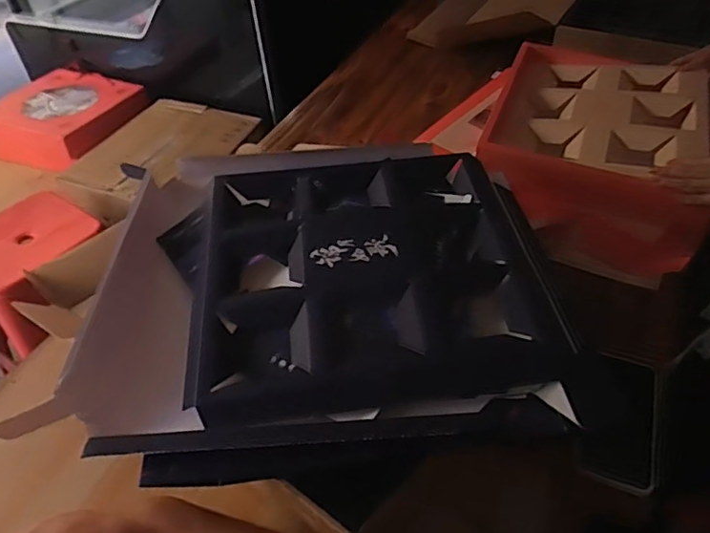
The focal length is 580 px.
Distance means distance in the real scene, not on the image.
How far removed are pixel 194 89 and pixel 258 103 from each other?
27.6 cm

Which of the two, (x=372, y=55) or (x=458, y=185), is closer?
(x=458, y=185)

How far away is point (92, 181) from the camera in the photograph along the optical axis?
5.541ft

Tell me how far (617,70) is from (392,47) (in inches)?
20.76

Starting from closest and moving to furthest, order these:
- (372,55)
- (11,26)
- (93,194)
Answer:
1. (372,55)
2. (93,194)
3. (11,26)

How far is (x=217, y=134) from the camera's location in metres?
1.82

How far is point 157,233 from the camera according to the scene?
2.342ft

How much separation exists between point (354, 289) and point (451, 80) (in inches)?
31.09

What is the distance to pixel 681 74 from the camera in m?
0.96

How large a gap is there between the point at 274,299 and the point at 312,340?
88mm

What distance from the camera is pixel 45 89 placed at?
2150mm

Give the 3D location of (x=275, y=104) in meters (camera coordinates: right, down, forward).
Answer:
(-0.247, -0.501, 1.800)

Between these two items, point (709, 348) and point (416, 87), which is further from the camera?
point (416, 87)

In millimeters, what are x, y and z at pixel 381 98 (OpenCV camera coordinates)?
(54, -341, 1184)

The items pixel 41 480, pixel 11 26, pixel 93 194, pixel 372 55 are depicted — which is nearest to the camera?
pixel 41 480

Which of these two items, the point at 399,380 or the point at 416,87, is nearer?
the point at 399,380

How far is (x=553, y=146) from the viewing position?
0.92m

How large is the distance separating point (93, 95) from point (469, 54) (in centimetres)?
140.2

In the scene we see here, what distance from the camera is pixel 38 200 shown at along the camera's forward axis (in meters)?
1.56

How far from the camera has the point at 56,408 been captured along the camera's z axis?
19.67 inches

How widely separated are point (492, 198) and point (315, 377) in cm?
30.0

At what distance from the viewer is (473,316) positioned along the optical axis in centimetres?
54.3

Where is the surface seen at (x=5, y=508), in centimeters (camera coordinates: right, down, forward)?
(-35.0, 24.2, 58.1)
